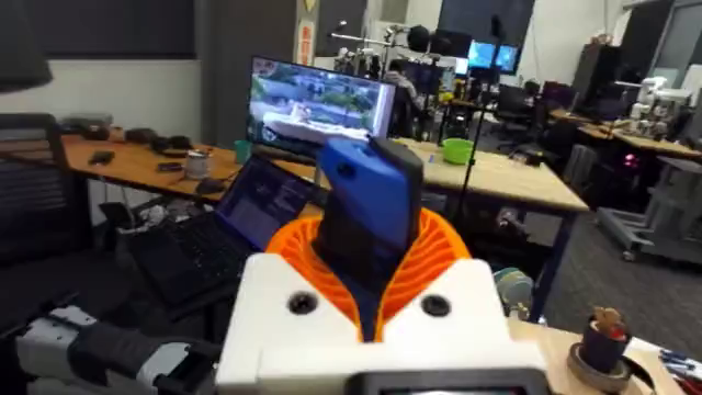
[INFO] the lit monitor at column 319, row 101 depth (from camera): 161.3 cm
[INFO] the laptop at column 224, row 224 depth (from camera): 109.5 cm
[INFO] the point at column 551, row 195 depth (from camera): 220.1 cm
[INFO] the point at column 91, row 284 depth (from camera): 154.1 cm
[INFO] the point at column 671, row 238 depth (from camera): 332.8 cm
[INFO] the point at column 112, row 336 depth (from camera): 43.2 cm
